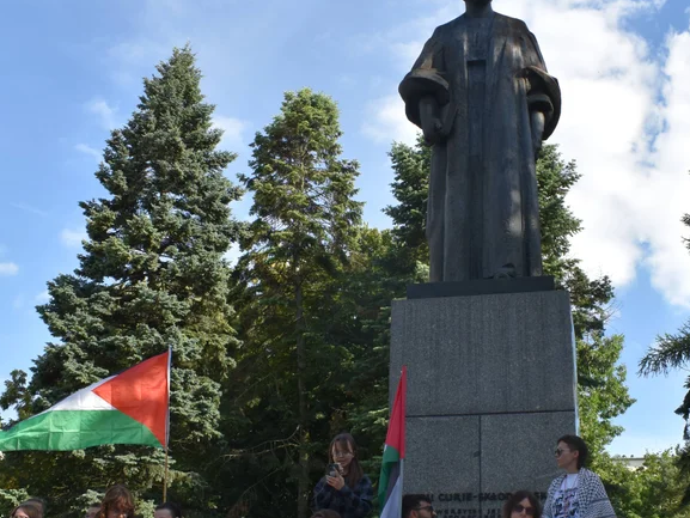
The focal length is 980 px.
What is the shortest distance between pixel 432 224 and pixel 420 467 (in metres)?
2.85

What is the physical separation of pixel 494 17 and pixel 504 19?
0.37ft

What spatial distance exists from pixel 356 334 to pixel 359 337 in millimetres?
239

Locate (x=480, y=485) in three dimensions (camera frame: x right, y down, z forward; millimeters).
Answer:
(1144, 1913, 8178)

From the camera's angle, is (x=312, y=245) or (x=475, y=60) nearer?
(x=475, y=60)

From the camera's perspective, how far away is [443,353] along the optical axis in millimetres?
9020

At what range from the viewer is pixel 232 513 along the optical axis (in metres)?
25.7

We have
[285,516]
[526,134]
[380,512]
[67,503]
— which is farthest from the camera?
[285,516]

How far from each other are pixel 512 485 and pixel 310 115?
25.0 metres

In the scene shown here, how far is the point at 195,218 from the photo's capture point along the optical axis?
28.7 metres

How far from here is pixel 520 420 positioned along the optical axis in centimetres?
843

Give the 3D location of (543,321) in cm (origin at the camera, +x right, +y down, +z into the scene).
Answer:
(180, 56, 883)

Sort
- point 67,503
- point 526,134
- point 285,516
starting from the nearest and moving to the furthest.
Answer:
1. point 526,134
2. point 67,503
3. point 285,516

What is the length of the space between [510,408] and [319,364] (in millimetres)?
19789

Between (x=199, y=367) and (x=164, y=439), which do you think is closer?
(x=164, y=439)

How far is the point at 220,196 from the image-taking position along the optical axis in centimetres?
2925

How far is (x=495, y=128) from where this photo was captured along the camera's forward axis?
10129 millimetres

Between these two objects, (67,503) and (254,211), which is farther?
(254,211)

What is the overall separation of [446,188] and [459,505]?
136 inches

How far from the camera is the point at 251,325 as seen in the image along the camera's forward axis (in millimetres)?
31316

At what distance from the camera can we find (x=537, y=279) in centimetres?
917

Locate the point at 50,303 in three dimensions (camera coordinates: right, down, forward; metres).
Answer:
(-7.57, 1.16, 25.76)

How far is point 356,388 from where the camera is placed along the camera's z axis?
86.5ft
